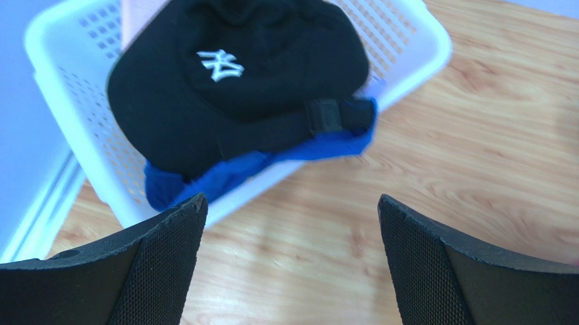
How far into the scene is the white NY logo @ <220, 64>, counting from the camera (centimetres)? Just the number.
24.7
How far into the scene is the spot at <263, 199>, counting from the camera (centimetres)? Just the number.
34.1
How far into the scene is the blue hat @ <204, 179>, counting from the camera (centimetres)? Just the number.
23.0
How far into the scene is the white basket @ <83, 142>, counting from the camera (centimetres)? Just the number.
24.3
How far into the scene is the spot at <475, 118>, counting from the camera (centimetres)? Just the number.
38.7
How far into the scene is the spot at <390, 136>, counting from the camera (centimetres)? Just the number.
37.3
